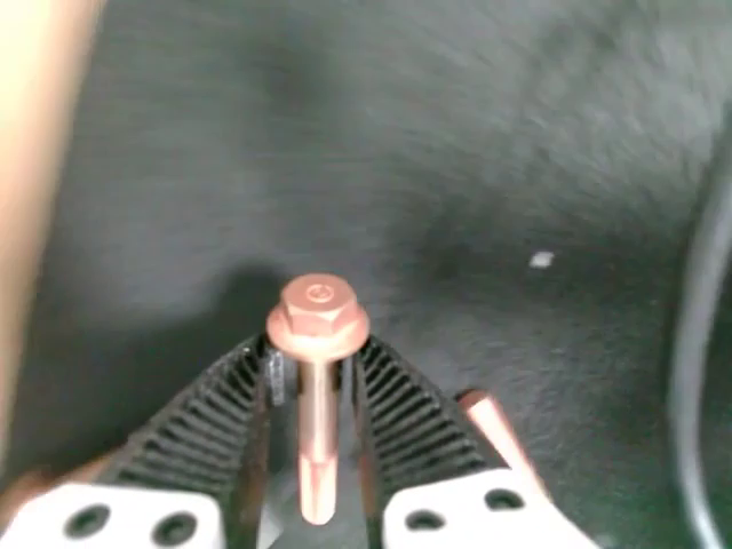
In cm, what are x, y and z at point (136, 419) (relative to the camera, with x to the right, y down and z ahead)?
(-7.0, 4.8, 16.7)

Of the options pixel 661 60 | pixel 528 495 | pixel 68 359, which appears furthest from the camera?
pixel 68 359

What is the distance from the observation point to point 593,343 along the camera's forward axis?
0.147 m

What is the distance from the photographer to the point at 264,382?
0.355ft

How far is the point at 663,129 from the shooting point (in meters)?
0.125

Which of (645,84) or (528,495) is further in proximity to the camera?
(645,84)

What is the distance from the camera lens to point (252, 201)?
0.136 meters

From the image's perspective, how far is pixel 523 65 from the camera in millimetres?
120

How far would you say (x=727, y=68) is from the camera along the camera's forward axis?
119mm

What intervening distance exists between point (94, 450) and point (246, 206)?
100 mm

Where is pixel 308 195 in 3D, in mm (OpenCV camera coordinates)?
(-13, -19, 134)

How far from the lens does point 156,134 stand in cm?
12.9

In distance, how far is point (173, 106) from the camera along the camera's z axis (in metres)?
0.126

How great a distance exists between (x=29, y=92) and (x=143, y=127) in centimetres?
3.0

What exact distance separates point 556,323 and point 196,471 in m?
0.103

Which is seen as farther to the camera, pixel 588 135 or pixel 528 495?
pixel 588 135

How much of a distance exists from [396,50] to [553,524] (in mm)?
99
